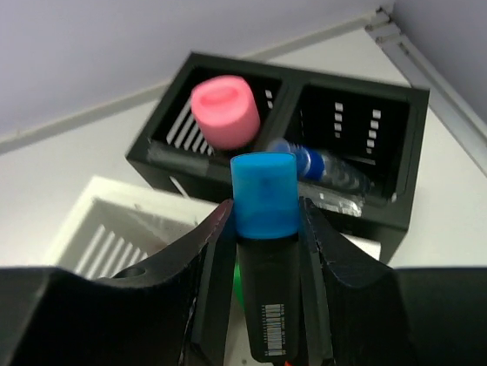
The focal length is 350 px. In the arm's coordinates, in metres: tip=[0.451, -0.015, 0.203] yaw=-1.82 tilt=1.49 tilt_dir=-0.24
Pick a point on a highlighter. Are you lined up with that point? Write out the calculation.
Highlighter: at (263, 176)
Spot straight below the gripper: (267, 208)
Error right in the picture ≈ 0.002 m
Error up in the picture ≈ -0.001 m
Picture right, in the arm's axes = (cos(yaw), sin(yaw)) = (cos(-1.82), sin(-1.82)) = (-0.247, -0.969)
Picture up, in the arm's axes = (-sin(yaw), cos(yaw)) = (0.969, -0.247)
Move = error right * picture right + error up * picture up = 0.002 * (-0.247, -0.969) + (-0.001) * (0.969, -0.247) = (-0.001, -0.002) m
New position = tip + move = (0.451, -0.015) + (-0.001, -0.002) = (0.450, -0.017) m
Length of the move = sqrt((-0.001)^2 + (-0.002)^2) = 0.002 m
Lined up (within 0.02 m)? 0.002 < 0.02, so yes
